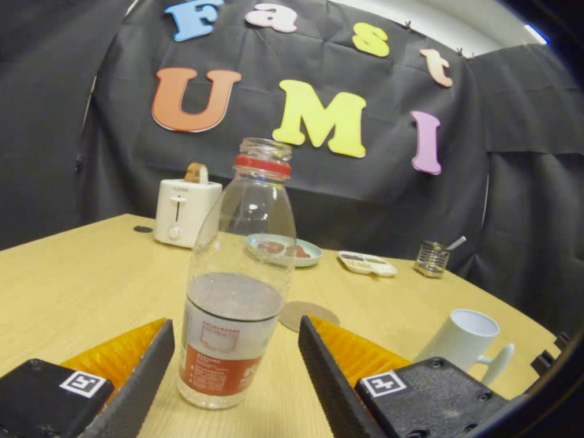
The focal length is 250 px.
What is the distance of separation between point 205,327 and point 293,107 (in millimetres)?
914

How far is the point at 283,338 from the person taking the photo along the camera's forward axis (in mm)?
291

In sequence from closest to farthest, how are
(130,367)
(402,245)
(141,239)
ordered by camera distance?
(130,367) → (141,239) → (402,245)

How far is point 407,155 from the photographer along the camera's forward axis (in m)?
0.933

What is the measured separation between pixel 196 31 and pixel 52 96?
2.202 feet

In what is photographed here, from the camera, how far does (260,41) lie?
2.615 feet

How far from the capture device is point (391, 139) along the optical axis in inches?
36.18

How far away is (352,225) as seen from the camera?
3.079 ft

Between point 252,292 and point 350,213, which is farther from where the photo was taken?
point 350,213

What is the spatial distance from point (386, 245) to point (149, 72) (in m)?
1.239

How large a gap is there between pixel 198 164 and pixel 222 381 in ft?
2.082

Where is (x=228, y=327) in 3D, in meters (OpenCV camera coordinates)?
(-0.031, 0.066, 0.120)

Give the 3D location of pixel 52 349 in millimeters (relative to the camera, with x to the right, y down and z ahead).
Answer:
(-218, 152, 125)

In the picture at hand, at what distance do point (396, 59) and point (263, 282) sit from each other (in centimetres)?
130.7

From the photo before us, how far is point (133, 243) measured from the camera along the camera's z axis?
0.502 metres

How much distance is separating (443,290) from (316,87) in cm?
90.5

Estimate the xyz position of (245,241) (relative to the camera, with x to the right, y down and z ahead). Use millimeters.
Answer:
(-23, 13, 126)

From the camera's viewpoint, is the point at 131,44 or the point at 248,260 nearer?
the point at 248,260

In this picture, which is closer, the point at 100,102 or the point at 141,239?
the point at 141,239

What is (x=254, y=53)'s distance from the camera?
2.629 feet

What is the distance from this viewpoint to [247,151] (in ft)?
0.457

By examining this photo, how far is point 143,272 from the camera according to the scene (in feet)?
1.236

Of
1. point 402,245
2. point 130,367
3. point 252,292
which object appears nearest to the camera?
point 130,367
